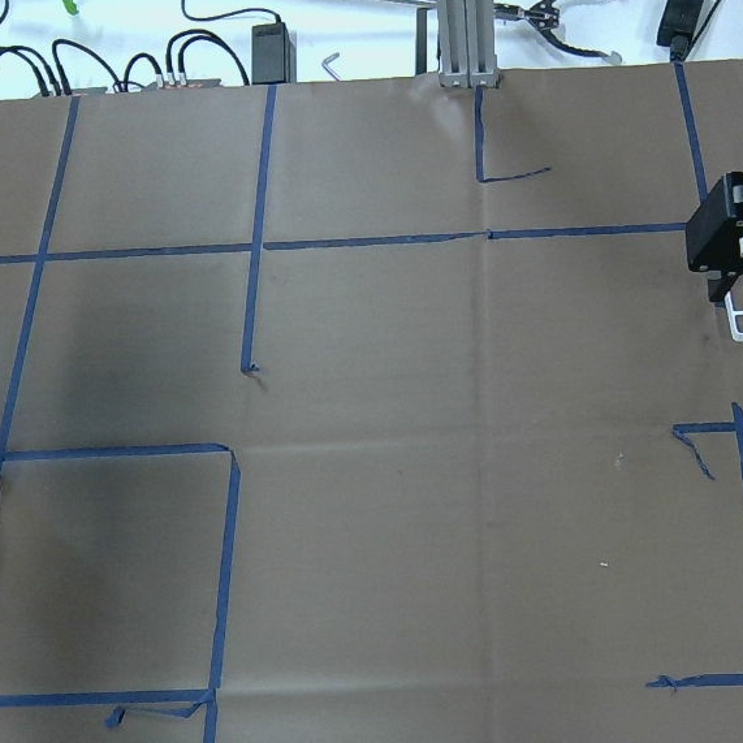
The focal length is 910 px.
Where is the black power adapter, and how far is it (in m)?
(273, 46), 1.216 m
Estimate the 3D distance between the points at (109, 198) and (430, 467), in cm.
50.8
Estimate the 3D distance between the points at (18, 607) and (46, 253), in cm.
40.0
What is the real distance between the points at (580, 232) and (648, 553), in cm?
36.6
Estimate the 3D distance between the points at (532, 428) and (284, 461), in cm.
24.4
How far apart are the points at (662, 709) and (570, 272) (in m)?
0.449
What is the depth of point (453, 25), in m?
0.989
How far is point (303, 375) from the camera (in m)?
0.926
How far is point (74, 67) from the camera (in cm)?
122.3
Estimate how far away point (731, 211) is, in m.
0.456
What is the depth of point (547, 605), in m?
0.812
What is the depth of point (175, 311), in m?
0.965
